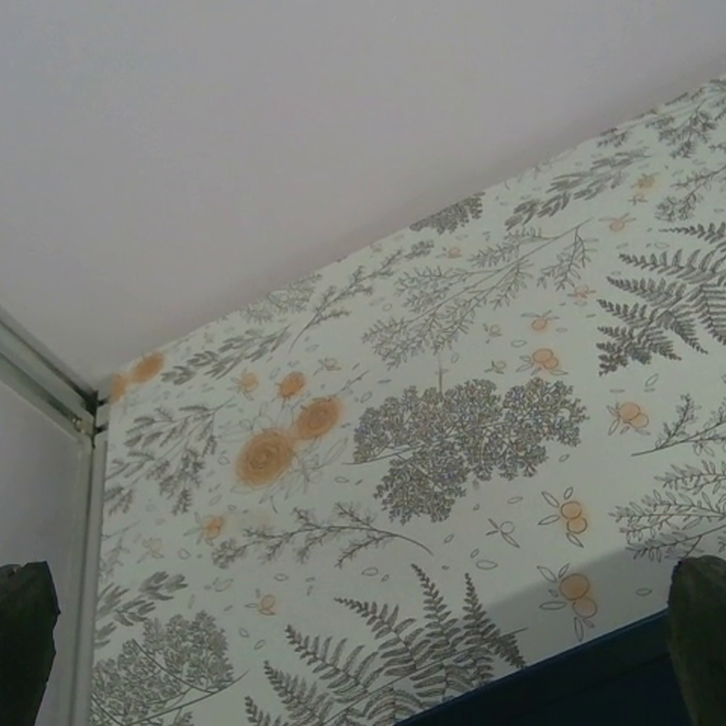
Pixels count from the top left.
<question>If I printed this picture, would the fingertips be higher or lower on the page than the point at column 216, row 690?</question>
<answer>Higher.</answer>
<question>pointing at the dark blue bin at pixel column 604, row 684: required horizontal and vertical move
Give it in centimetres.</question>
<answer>right by 10, then down by 15</answer>
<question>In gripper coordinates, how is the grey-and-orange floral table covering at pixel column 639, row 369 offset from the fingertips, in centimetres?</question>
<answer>right by 15, then down by 8, then forward by 24</answer>
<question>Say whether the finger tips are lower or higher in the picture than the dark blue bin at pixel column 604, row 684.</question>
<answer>Higher.</answer>
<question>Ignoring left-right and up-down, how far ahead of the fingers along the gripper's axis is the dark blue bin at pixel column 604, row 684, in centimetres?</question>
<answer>11</answer>
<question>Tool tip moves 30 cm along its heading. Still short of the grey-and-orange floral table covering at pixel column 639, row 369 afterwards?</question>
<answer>No.</answer>
